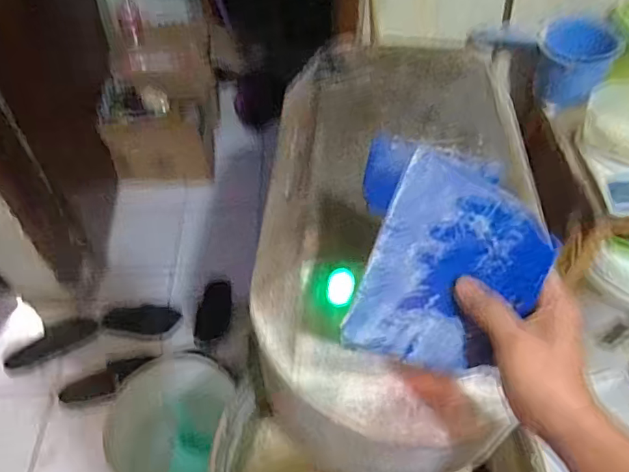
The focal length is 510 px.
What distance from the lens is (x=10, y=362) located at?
1.588 m

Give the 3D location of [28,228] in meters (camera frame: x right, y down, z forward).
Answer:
(-0.761, -0.021, 1.366)

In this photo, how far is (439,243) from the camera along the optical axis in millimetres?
410

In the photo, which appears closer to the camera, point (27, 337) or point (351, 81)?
point (351, 81)

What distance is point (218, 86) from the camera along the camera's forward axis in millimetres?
2226

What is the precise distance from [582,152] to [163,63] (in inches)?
67.31

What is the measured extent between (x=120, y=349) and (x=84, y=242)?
0.394 meters

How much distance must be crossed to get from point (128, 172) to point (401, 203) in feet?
5.663

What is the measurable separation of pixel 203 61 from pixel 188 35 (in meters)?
0.116

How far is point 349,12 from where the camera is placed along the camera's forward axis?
3.056 feet

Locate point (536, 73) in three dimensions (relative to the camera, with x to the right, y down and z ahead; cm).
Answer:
(42.9, -31.4, 99.2)

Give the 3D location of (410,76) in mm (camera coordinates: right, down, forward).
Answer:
(148, -245, 791)

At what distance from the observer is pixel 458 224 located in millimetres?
404

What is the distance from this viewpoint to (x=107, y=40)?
193.3cm

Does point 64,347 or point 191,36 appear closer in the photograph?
point 64,347

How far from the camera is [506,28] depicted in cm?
96.0

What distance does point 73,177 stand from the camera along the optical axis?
1823 mm

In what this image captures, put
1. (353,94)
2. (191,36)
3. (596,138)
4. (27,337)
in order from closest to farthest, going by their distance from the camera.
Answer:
1. (353,94)
2. (596,138)
3. (27,337)
4. (191,36)

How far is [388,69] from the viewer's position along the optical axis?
0.801 meters

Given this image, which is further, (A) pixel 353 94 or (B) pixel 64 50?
(B) pixel 64 50

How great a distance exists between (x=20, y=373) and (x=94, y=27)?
48.16 inches

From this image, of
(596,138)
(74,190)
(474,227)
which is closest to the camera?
(474,227)

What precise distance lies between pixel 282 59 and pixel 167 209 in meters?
0.823
